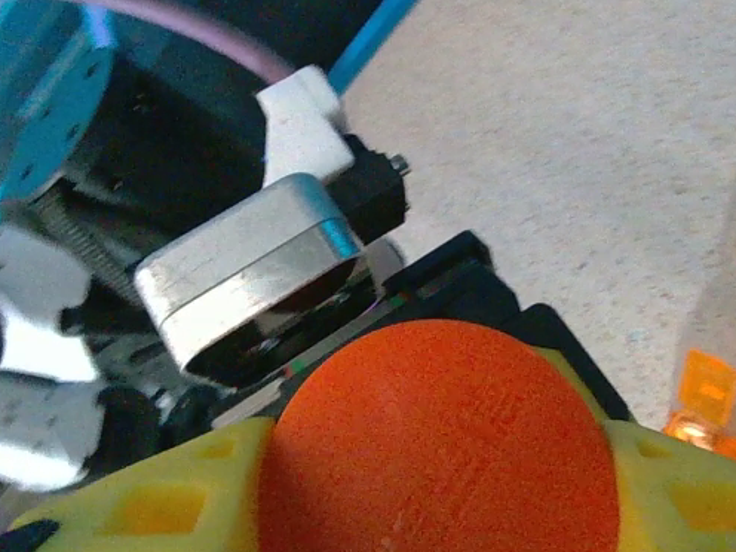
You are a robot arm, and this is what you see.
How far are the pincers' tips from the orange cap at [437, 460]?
Distance is 1.8 centimetres.
